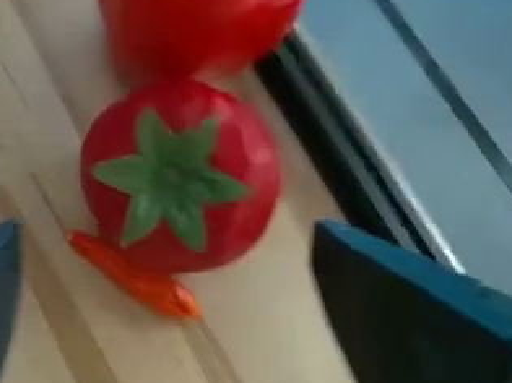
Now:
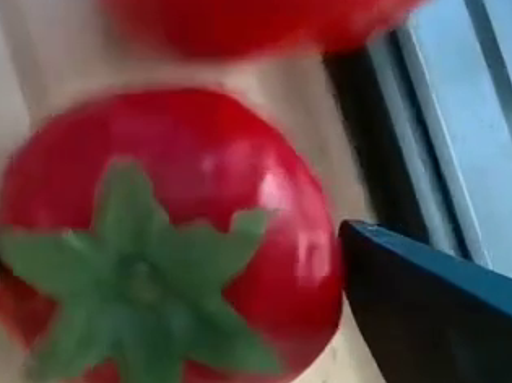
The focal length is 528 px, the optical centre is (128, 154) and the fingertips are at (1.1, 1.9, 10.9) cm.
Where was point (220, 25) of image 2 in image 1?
[179, 47]
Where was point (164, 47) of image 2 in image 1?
[153, 67]
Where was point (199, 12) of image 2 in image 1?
[166, 41]
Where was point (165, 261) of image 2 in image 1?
[179, 159]
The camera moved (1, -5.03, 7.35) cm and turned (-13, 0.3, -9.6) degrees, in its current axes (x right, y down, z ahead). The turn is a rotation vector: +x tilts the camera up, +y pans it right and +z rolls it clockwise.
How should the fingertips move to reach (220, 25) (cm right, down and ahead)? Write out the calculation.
In image 1: (179, 47)
Lens distortion: small
Without the rotation = (179, 47) rotated by (13, -0.3, 9.6) degrees = (209, -74)
Shift in y = -74 - 25 = -99 px
Pixels from centre = -74 - 154 = -228 px
Depth = (focal length * move down - pixels from centre * move ahead) / shift = (528 * (-5.03) - (-228) * 7.35) / (-99) = (-2655.84 - (-1675.8)) / (-99) = -980.04 / (-99) = 9.9 cm
Right of the camera = (x - centre x) * depth / focal length = (220 - 128) * 9.9 / 528 = 1.7 cm
Down from the camera = (y - centre y) * depth / focal length = (25 - 154) * 9.9 / 528 = -2.4 cm
From the fingertips = (right, down, depth) - fingertips = (1.7, -2.4, 9.9) - (1.1, 1.9, 10.9) = (0.6, -4.3, -1.0) cm
If I closed now, would that point be between the fingertips? no
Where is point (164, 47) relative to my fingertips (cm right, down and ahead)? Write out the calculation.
In image 1: (153, 67)
Lens distortion: small
Without the rotation = (153, 67) rotated by (13, -0.3, 9.6) degrees = (177, -57)
Shift in y = -57 - 47 = -104 px
Pixels from centre = -57 - 154 = -211 px
Depth = (focal length * move down - pixels from centre * move ahead) / shift = (528 * (-5.03) - (-211) * 7.35) / (-104) = (-2655.84 - (-1550.85)) / (-104) = -1104.99 / (-104) = 10.6 cm
Right of the camera = (x - centre x) * depth / focal length = (164 - 128) * 10.6 / 528 = 0.7 cm
Down from the camera = (y - centre y) * depth / focal length = (47 - 154) * 10.6 / 528 = -2.1 cm
From the fingertips = (right, down, depth) - fingertips = (0.7, -2.1, 10.6) - (1.1, 1.9, 10.9) = (-0.4, -4.0, -0.3) cm
If I closed now, would that point be between the fingertips? no
